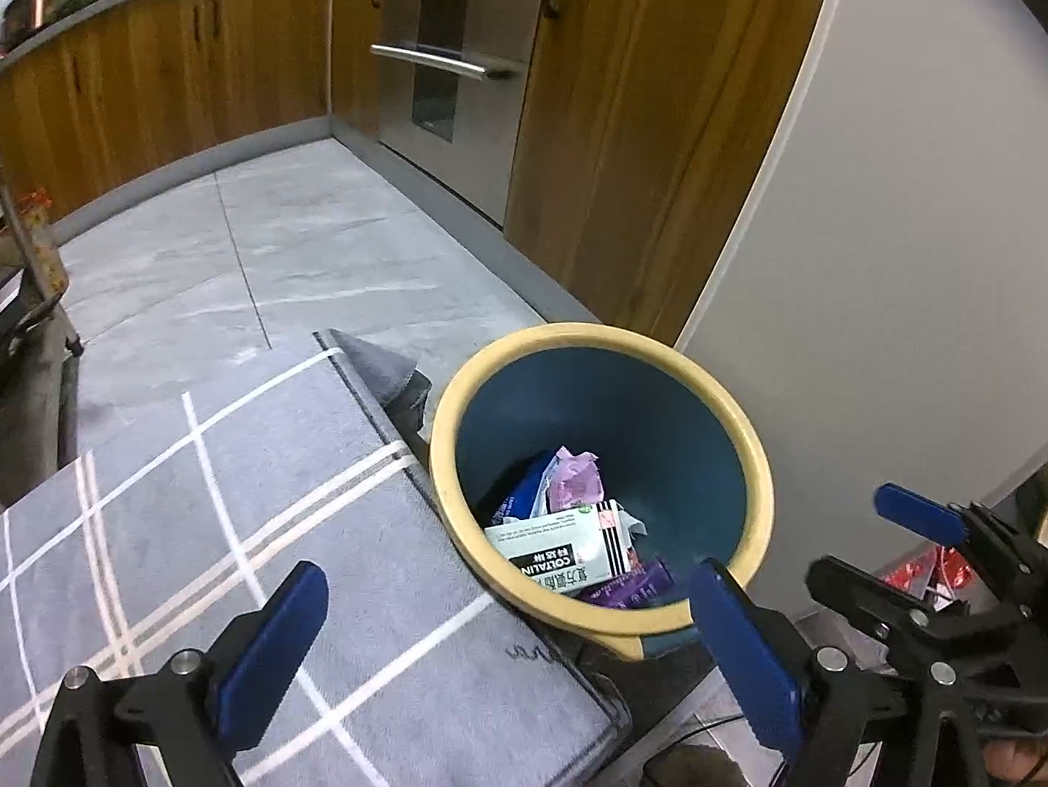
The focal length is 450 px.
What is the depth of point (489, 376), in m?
0.34
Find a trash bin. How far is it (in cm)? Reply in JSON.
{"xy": [683, 461], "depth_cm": 40.6}
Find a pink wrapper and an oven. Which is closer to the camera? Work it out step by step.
Pink wrapper: pixel (573, 484), depth ≈ 40.9 cm
Oven: pixel (439, 86), depth ≈ 67.0 cm
Depths: 40.9 < 67.0
Answer: pink wrapper
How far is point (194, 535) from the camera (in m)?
0.26
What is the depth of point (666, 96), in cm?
36.8
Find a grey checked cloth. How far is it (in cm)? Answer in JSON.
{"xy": [422, 750], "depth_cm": 21.0}
